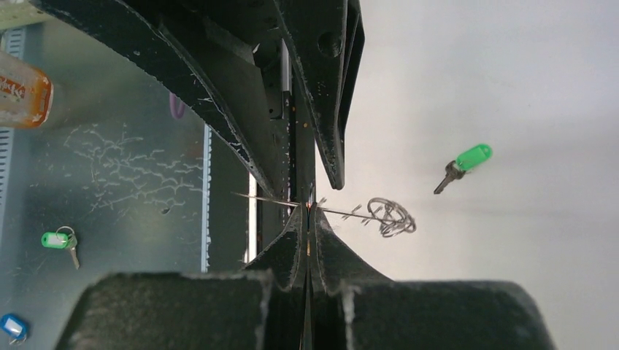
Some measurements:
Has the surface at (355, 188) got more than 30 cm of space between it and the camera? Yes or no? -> Yes
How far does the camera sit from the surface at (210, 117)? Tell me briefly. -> Estimated at 12.2 cm.
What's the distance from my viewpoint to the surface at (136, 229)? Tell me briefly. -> The surface at (136, 229) sits about 46.0 cm away.
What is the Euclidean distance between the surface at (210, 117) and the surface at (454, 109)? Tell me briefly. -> Approximately 39.4 cm.
